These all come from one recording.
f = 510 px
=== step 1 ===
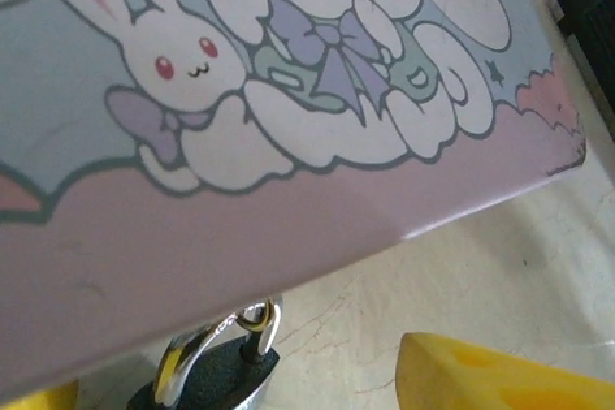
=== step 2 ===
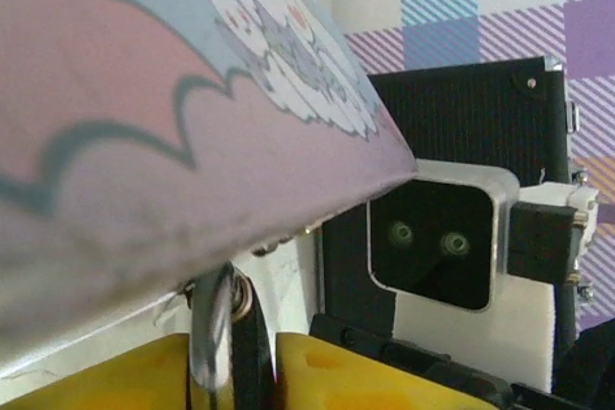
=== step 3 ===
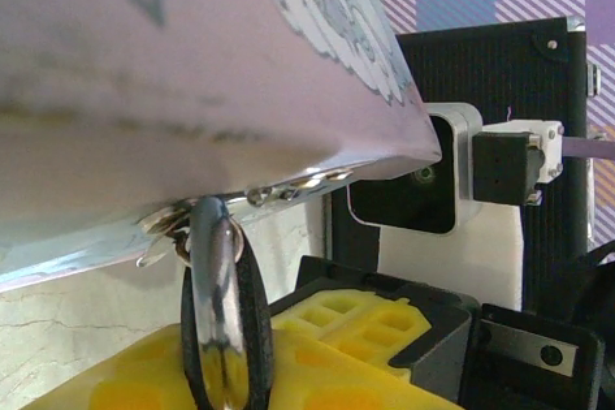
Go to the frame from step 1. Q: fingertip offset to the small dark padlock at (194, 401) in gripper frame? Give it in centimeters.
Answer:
Left by 0.9 centimetres, down by 0.7 centimetres, back by 0.4 centimetres
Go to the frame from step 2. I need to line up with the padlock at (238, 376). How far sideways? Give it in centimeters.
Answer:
Left by 0.1 centimetres
